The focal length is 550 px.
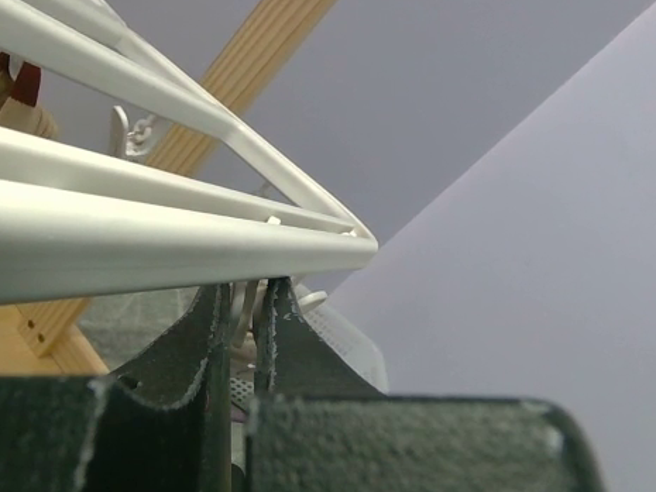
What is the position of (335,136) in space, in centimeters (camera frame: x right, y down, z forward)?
(1.0, -17.0, 84.7)

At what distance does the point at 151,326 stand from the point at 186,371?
0.76 metres

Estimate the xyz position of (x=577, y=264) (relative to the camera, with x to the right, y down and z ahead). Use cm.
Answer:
(39.5, 2.8, 91.6)

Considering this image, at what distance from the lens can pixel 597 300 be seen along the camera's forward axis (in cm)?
88.7

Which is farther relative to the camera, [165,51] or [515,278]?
[515,278]

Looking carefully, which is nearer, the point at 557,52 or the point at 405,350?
the point at 557,52

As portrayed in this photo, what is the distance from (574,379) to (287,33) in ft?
2.34

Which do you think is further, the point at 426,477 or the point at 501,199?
the point at 501,199

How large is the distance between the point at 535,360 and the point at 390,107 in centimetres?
46.6

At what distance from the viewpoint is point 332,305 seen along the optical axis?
121.0 cm

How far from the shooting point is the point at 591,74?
3.137ft

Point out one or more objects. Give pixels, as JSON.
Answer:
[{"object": "hanger", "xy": [40, 226]}]

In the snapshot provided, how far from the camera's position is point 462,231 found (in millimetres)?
1050

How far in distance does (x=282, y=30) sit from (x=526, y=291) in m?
0.68

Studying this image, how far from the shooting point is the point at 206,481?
2.48 inches

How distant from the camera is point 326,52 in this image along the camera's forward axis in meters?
0.72

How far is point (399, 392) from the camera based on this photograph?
1.06m

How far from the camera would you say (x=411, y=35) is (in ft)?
2.50
